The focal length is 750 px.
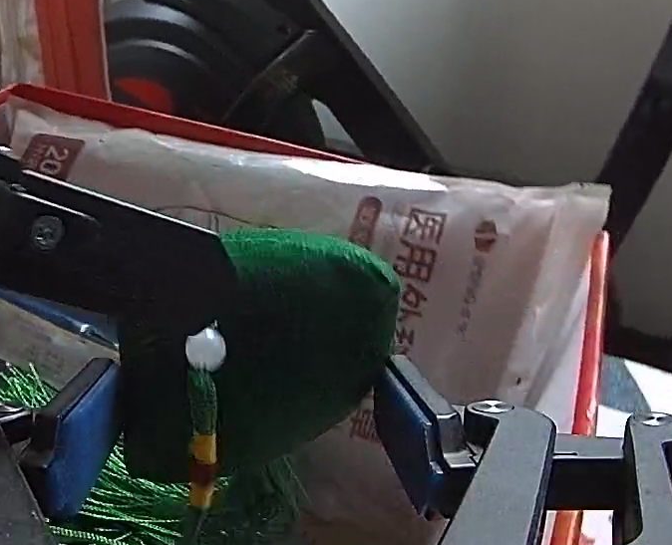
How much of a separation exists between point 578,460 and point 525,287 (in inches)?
7.26

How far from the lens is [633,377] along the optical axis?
0.42 m

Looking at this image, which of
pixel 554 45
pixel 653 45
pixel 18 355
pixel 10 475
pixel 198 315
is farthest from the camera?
pixel 554 45

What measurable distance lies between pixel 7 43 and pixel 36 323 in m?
0.52

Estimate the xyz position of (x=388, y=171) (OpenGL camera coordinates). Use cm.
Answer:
(2.2, 4.2, -30.8)

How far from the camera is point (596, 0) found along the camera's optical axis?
922mm

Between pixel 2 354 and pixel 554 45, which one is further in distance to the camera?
pixel 554 45

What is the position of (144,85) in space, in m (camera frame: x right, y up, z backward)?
(-0.250, 0.244, -0.931)

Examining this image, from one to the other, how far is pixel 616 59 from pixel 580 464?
38.20 inches

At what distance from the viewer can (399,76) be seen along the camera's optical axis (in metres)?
1.10

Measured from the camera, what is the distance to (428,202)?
295 mm

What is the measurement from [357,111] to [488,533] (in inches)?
31.64

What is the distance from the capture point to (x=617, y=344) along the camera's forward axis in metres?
1.11

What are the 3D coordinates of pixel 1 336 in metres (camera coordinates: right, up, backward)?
(-0.132, -0.028, -0.276)

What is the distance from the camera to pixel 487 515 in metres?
0.08

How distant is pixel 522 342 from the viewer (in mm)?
271

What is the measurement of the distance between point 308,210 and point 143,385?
0.542 ft

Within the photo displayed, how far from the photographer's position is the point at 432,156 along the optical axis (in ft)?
2.76

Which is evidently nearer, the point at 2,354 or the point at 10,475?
the point at 10,475

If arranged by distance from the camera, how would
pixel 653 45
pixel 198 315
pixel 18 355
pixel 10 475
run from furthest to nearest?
pixel 653 45, pixel 18 355, pixel 198 315, pixel 10 475

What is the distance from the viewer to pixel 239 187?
0.999 feet

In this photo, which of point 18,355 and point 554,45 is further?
point 554,45

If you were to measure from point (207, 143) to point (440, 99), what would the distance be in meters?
0.82
